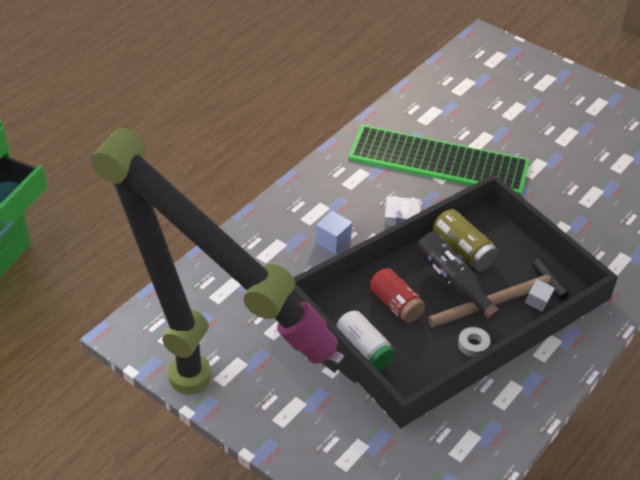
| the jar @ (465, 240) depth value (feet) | 8.2 |
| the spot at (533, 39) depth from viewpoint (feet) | 14.4 |
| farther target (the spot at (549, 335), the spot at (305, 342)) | spot at (549, 335) |
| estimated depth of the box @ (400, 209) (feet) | 8.6 |
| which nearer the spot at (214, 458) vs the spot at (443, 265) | spot at (443, 265) |
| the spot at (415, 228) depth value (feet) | 8.4 |
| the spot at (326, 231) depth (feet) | 8.3 |
